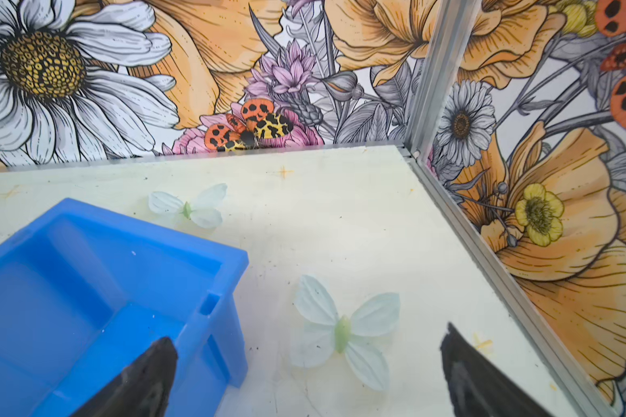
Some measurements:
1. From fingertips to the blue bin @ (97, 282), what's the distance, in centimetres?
About 21.7 cm
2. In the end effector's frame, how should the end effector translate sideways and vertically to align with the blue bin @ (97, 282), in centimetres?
17.3 cm to the left, then 7.4 cm down
